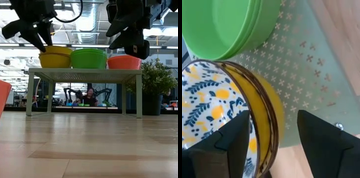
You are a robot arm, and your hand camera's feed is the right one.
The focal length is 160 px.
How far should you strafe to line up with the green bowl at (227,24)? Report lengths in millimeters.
Should be 52 millimeters left.
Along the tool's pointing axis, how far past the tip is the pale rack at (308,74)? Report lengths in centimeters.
5.8 centimeters in the pointing direction.
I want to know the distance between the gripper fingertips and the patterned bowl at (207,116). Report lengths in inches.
Something like 4.2 inches.
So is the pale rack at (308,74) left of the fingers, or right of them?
For the pale rack at (308,74), it's right.
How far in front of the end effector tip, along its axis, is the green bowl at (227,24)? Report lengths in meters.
Looks like 0.117 meters.
